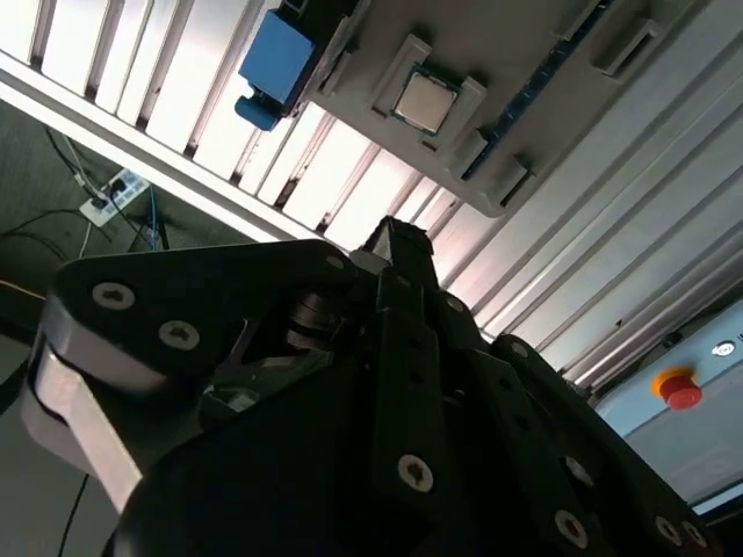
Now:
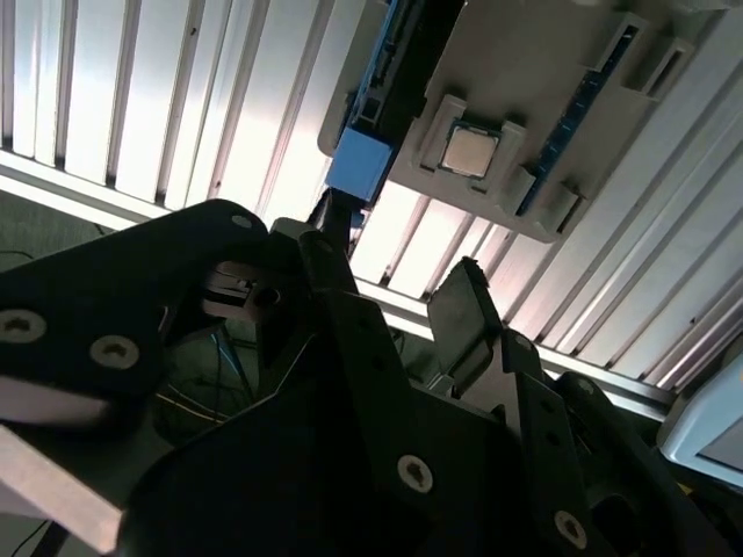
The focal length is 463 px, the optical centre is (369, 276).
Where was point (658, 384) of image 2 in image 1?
[576, 381]
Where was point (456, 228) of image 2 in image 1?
[402, 184]
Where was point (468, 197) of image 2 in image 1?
[417, 153]
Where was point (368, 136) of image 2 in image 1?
[291, 27]
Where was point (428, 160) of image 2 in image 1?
[382, 104]
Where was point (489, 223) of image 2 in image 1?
[436, 185]
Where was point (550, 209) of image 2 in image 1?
[498, 181]
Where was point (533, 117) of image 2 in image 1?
[496, 79]
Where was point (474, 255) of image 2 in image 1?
[416, 218]
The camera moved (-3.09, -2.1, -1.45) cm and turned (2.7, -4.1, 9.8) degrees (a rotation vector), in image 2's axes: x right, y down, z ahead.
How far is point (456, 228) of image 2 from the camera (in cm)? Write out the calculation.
Match in image 1: (402, 184)
Lens distortion: small
Corrected for the turn = (402, 184) rotated by (-2.7, 4.1, -9.8) degrees = (421, 199)
Shift in x = 421 - 456 = -35 px
Pixels from centre = 421 - 369 = 52 px
Depth = (focal length × move right - pixels from centre × move ahead) / shift = (463 × (-3.09) - 52 × (-1.45)) / (-35) = (-1430.67 - (-75.4)) / (-35) = -1355.27 / (-35) = 38.7 cm
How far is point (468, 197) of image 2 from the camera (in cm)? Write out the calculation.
Match in image 1: (417, 153)
Lens distortion: small
Corrected for the turn = (417, 153) rotated by (-2.7, 4.1, -9.8) degrees = (430, 166)
Shift in x = 430 - 468 = -38 px
Pixels from centre = 430 - 369 = 61 px
Depth = (focal length × move right - pixels from centre × move ahead) / shift = (463 × (-3.09) - 61 × (-1.45)) / (-38) = (-1430.67 - (-88.45)) / (-38) = -1342.22 / (-38) = 35.3 cm
